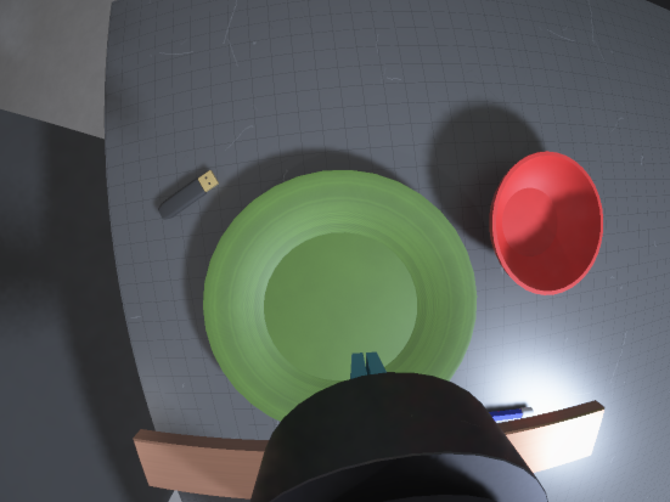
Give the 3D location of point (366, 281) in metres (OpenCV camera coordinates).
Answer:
(0.024, 0.023, 0.268)

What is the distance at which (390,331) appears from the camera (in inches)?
10.72

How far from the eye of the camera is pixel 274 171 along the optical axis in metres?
0.263

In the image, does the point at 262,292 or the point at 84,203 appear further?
the point at 84,203

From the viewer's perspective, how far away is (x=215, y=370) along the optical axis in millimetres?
278

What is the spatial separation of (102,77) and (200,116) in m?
1.328

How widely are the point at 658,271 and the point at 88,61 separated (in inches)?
70.53

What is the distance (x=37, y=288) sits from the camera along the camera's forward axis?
46.7cm

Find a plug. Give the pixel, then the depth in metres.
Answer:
(187, 195), 0.256 metres

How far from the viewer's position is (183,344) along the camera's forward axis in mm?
276

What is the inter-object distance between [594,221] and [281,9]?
12.05 inches

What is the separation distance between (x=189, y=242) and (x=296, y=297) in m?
0.095

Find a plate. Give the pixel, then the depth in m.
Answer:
(336, 287), 0.268 m

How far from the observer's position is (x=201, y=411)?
0.926 ft

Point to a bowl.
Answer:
(546,223)

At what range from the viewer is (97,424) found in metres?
0.562

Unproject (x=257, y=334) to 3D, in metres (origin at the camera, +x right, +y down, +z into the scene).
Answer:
(-0.060, 0.064, 0.268)

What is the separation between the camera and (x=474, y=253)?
27.1 cm
